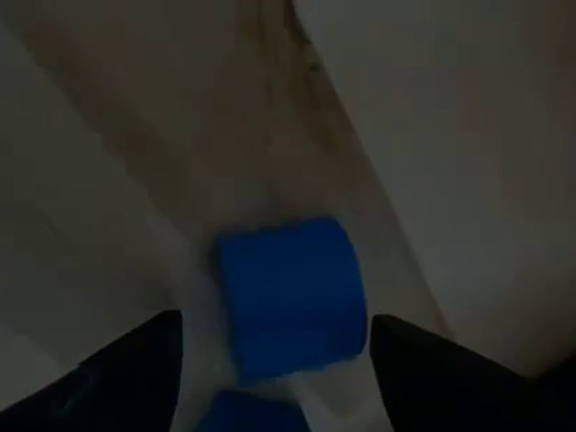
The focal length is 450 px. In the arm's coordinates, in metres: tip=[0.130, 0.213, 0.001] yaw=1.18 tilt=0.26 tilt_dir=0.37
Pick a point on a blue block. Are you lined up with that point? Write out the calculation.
Blue block: pixel (288, 267)
Going straight down, the gripper lands at: (284, 329)
Gap right in the picture: about 0.001 m
Gap up in the picture: about 0.017 m
Picture right, in the arm's axes = (cos(yaw), sin(yaw)) = (cos(1.18), sin(1.18)) = (0.381, 0.925)
Picture up, in the arm's axes = (-sin(yaw), cos(yaw)) = (-0.925, 0.381)
Move = gap right * picture right + gap up * picture up = 0.001 * (0.381, 0.925) + 0.017 * (-0.925, 0.381) = (-0.015, 0.007) m
Goal = tip + move = (0.130, 0.213) + (-0.015, 0.007) = (0.115, 0.220) m
Length of the move = sqrt((-0.015)^2 + 0.007^2) = 0.017 m
Lined up (within 0.02 m)? 0.017 < 0.02, so yes
